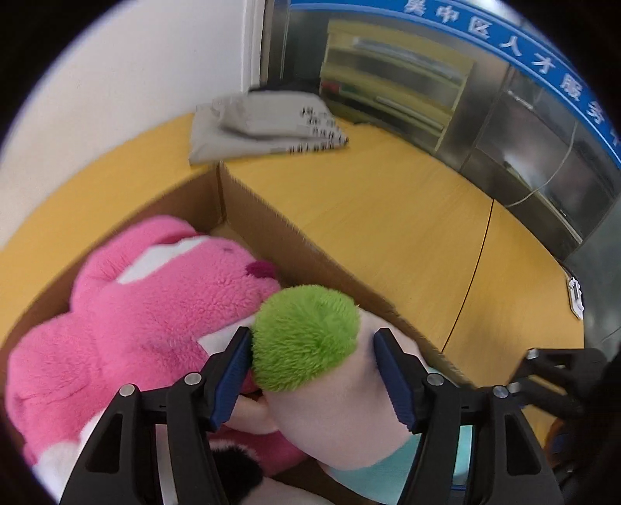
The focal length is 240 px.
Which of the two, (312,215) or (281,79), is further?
(281,79)

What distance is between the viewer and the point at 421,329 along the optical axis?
0.706ft

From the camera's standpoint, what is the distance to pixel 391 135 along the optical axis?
503mm

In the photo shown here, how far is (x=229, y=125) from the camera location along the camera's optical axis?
13.55 inches

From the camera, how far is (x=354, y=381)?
0.094m

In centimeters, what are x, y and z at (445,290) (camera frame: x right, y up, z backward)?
(15.6, -2.6, -24.7)

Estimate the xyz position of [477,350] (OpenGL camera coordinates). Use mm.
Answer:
(184, -90, -206)

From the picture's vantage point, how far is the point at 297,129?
371 mm

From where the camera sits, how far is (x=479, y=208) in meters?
0.374

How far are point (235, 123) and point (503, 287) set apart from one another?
0.499 m

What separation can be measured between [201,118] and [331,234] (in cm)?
38.6

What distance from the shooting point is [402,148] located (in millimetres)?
468

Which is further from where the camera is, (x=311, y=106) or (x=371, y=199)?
(x=311, y=106)

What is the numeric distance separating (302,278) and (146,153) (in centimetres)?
42.5

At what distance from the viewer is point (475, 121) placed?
0.380 meters

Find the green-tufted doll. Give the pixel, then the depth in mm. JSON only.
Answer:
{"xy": [311, 334], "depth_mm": 95}

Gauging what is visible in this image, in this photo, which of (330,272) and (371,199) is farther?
(371,199)

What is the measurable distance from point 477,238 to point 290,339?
36.2cm
